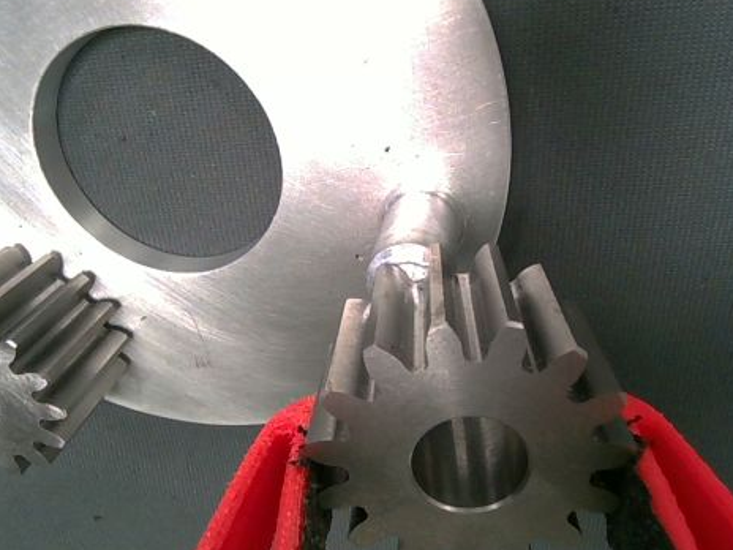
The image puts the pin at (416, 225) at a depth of 10.5cm.
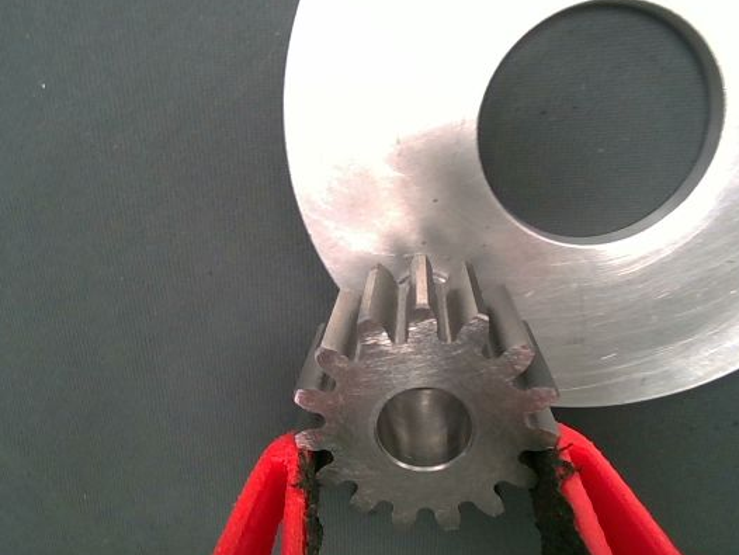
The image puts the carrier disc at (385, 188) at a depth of 12.5cm.
